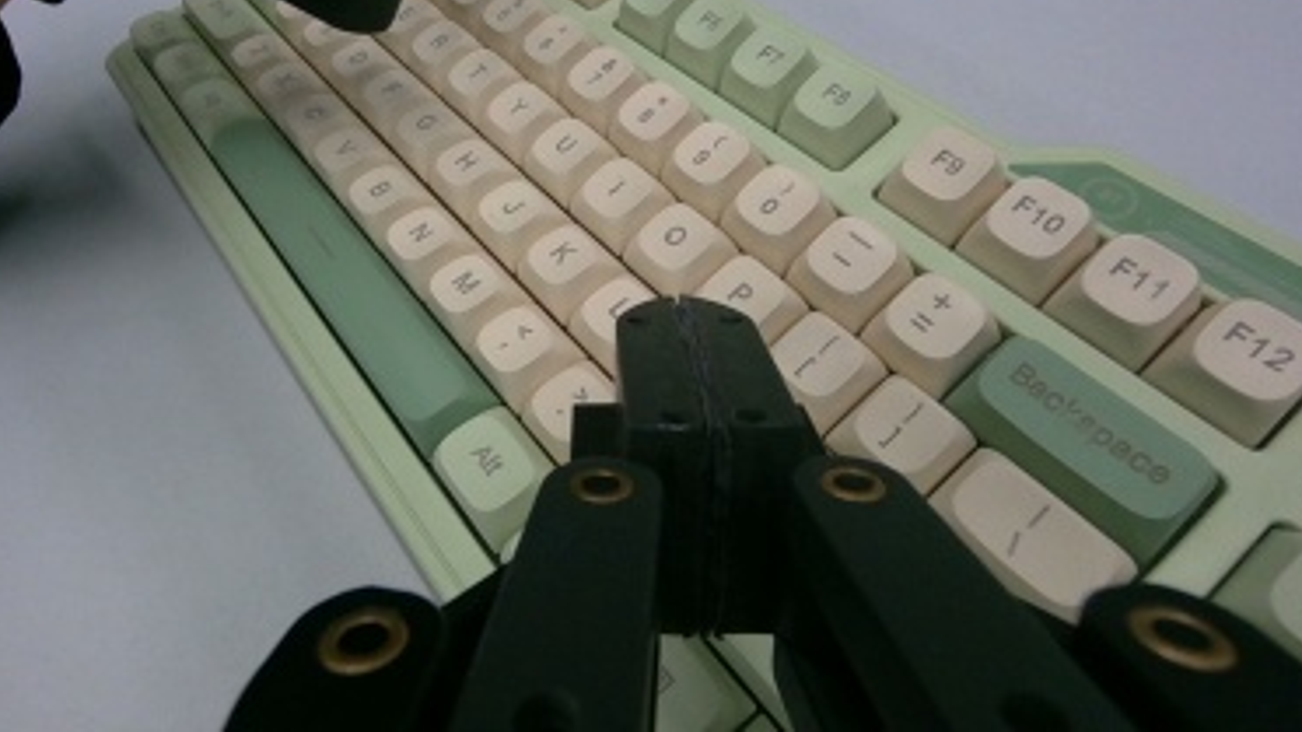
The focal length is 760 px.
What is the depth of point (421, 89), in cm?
19.6
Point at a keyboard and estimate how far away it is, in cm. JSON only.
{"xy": [593, 145], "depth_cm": 17.2}
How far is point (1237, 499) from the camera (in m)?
0.115
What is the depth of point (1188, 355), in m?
0.119
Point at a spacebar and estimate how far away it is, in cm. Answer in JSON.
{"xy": [435, 390], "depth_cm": 14.8}
